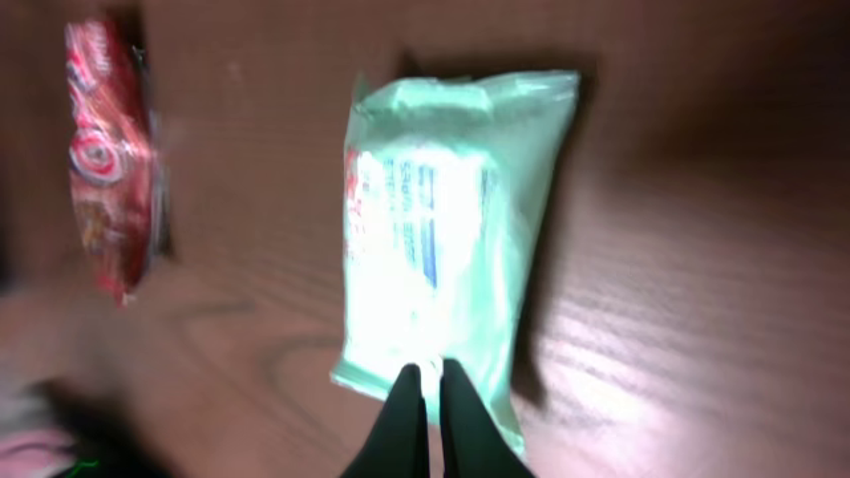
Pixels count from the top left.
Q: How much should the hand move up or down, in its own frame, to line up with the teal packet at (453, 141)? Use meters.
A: 0.045 metres up
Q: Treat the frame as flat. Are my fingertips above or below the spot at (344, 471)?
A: above
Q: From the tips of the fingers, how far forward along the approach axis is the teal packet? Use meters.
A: about 0.051 metres
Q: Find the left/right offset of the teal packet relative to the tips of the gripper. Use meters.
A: 0.009 metres right
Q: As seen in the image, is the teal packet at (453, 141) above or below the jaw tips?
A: above
